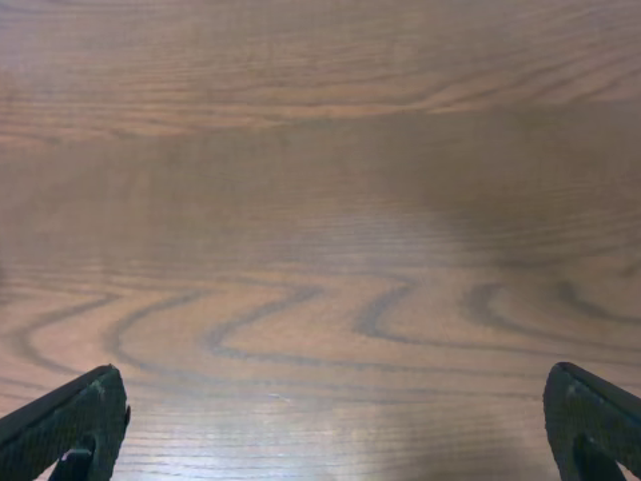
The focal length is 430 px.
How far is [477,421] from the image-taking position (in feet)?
1.107

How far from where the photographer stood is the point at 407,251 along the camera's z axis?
0.392 meters

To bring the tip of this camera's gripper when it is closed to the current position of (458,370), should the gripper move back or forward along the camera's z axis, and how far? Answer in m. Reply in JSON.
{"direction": "forward", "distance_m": 0.257}

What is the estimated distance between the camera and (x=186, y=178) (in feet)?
1.478

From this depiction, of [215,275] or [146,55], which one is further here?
[146,55]

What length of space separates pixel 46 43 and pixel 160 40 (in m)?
0.156

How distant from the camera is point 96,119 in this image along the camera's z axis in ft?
1.618

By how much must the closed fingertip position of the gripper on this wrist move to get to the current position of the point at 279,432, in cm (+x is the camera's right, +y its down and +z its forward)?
(-3.5, 12.3, 26.1)

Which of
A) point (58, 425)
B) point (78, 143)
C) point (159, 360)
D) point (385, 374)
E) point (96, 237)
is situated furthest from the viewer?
point (78, 143)

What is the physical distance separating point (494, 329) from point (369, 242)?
0.428ft

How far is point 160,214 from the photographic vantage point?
0.441 metres

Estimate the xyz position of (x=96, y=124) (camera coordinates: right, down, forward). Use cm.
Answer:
(-25.2, -13.1, 49.0)

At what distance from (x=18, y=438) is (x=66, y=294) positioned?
1.358 feet

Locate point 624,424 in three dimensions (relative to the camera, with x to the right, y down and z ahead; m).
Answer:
(0.050, 0.030, 0.070)

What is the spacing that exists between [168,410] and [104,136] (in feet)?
0.996

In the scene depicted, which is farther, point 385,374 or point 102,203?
point 102,203

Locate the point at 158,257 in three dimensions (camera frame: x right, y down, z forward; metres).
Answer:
(-0.158, 0.016, 0.425)

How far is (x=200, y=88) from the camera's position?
48.7 cm

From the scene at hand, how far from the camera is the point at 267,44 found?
496 mm

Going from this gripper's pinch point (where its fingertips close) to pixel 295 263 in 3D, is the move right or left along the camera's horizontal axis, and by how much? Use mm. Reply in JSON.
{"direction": "left", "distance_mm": 24}

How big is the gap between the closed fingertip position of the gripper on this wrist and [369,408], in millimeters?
279

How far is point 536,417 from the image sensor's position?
0.332 metres

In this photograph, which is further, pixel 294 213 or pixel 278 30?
pixel 278 30

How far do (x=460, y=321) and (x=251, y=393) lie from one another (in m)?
0.187

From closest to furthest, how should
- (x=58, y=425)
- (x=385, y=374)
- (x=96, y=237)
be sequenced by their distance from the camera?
(x=58, y=425) → (x=385, y=374) → (x=96, y=237)

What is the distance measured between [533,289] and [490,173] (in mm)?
115

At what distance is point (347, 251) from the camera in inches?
15.74
